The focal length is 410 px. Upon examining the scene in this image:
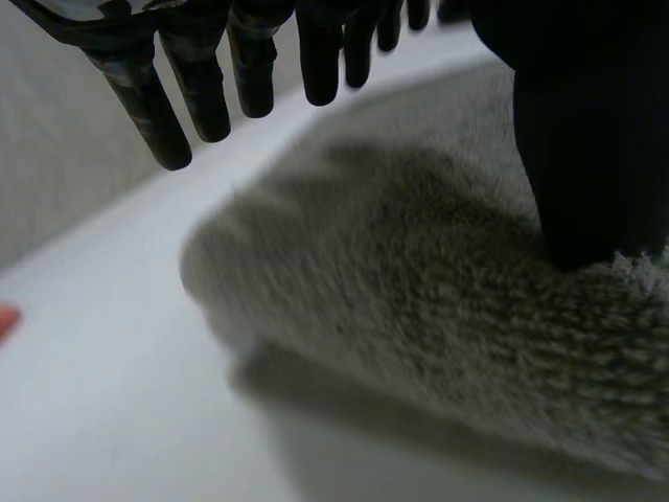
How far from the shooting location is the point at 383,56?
0.594 m

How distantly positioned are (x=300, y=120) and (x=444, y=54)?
0.182 metres

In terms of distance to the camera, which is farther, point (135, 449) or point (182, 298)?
point (182, 298)

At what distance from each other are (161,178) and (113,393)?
45.3cm

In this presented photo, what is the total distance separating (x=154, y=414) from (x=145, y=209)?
1.158ft

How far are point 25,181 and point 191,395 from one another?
0.531 m

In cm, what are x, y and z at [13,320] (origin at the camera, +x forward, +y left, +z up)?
(34.8, 27.6, -5.7)

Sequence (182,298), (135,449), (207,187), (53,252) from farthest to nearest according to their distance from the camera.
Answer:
(53,252)
(207,187)
(182,298)
(135,449)

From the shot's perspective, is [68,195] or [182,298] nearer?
[182,298]

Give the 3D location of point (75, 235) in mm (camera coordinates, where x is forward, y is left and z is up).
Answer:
(547, 349, 25)

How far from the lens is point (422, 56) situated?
1.623ft

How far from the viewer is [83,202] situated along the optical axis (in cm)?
59.5

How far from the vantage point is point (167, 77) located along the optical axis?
1.988ft

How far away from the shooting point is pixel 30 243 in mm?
574

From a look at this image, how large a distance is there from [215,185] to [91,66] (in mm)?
301

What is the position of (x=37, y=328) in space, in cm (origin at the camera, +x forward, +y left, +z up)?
(32.8, 24.0, -6.0)

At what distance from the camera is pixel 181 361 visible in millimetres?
215

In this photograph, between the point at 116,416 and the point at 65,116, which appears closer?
the point at 116,416

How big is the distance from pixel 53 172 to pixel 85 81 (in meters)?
0.133

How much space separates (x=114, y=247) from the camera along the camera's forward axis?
420 mm

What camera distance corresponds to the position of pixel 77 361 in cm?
25.8

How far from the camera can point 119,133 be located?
59.6 centimetres

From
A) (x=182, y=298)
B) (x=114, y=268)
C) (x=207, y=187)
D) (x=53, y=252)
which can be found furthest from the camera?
(x=53, y=252)
